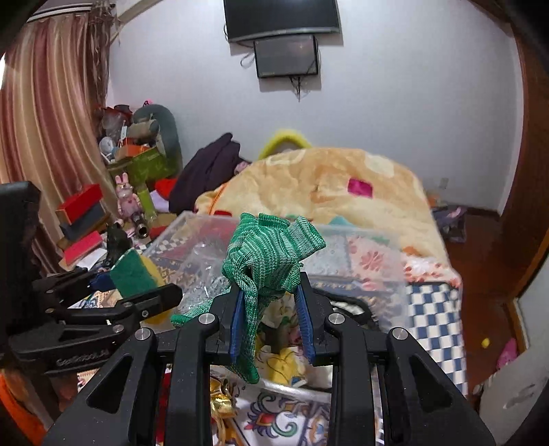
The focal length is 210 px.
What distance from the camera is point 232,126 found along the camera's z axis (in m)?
1.43

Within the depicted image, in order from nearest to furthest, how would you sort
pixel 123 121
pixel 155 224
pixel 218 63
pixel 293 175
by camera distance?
pixel 293 175 → pixel 155 224 → pixel 218 63 → pixel 123 121

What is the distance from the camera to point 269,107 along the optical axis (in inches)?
50.89

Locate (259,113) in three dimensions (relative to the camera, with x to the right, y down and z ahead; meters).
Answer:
(-0.056, -0.796, 1.331)

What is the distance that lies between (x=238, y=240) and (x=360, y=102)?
143.7cm

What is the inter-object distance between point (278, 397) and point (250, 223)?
150mm

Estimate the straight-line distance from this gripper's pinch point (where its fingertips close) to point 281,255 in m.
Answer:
0.03

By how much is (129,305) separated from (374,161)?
780mm

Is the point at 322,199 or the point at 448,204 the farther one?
the point at 448,204

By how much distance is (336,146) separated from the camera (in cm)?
134.6

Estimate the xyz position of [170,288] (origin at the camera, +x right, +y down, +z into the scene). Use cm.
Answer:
(-7.1, 4.3, 13.7)

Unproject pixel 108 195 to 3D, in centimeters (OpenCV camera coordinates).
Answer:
(-129.7, -26.3, 136.3)

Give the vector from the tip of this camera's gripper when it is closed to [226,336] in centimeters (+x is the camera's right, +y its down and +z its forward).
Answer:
(-1.6, 0.4, -5.9)

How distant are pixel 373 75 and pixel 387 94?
6.22 inches

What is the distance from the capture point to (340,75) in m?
1.04

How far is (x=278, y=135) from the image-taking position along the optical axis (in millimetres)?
1398

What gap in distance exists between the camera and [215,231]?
25.7 cm

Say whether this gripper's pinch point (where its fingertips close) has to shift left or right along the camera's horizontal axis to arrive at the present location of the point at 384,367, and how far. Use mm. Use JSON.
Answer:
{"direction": "right", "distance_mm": 41}

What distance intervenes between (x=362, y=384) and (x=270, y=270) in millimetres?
73

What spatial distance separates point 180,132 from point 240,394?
180.5 centimetres

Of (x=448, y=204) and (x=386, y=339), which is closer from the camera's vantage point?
(x=386, y=339)

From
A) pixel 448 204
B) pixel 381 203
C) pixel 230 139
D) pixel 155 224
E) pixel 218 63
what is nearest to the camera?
pixel 381 203

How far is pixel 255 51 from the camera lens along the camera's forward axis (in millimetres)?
1003

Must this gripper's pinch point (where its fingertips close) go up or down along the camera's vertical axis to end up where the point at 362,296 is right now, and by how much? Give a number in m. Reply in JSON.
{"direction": "down", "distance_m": 0.040}

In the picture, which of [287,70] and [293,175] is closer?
[293,175]

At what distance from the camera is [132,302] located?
111 millimetres

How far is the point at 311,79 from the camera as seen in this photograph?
111.0 centimetres
